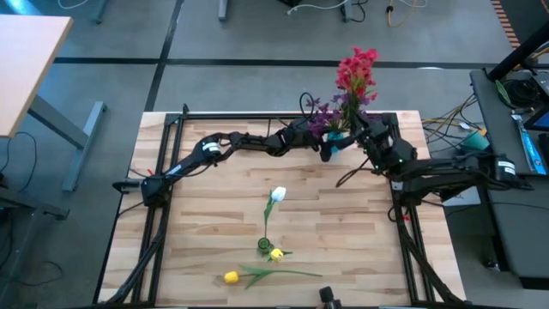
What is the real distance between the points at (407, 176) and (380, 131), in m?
0.17
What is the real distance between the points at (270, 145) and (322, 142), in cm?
20.4
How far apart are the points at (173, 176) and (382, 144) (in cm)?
65.4
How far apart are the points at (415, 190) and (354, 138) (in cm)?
28.7
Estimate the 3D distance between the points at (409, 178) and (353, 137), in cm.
21.2
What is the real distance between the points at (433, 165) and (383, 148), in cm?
14.1
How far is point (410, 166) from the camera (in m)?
0.80
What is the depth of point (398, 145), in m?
0.74
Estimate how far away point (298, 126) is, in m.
0.92
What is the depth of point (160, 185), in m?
0.90
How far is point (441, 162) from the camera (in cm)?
75.1
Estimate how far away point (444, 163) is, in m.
0.74
